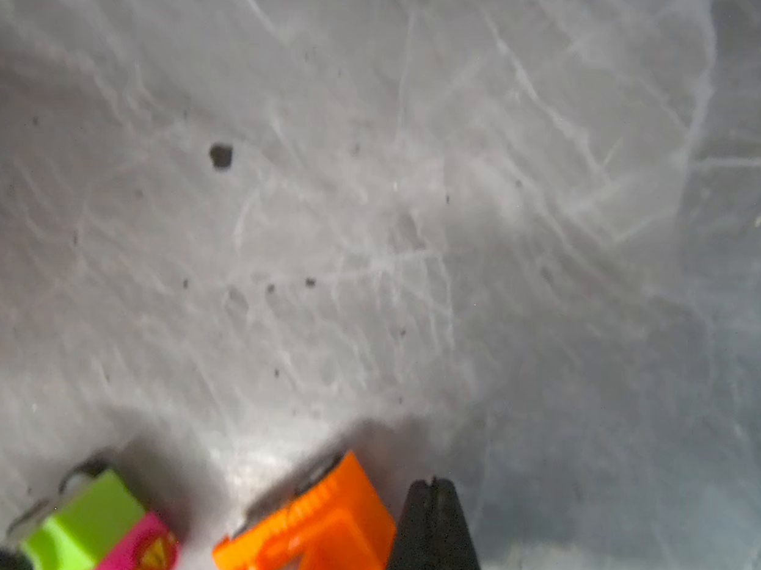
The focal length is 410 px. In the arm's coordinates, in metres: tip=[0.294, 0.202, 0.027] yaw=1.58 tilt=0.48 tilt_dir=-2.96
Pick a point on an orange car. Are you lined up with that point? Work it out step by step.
Orange car: pixel (303, 559)
Spot straight below the gripper: (431, 468)
Offset right in the picture: about -0.024 m
Offset up in the picture: about -0.006 m
Picture right, in the arm's axes = (cos(yaw), sin(yaw)) = (cos(1.58), sin(1.58)) = (-0.009, 1.000)
Picture up, in the arm's axes = (-sin(yaw), cos(yaw)) = (-1.000, -0.009)
Move = offset right * picture right + offset up * picture up = -0.024 * (-0.009, 1.000) + (-0.006) * (-1.000, -0.009) = (0.006, -0.024) m
Target = tip + move = (0.294, 0.202) + (0.006, -0.024) = (0.300, 0.178) m
Distance to move = sqrt(0.006^2 + (-0.024)^2) = 0.025 m
Lined up (within 0.02 m)? 0.025 >= 0.02, so no
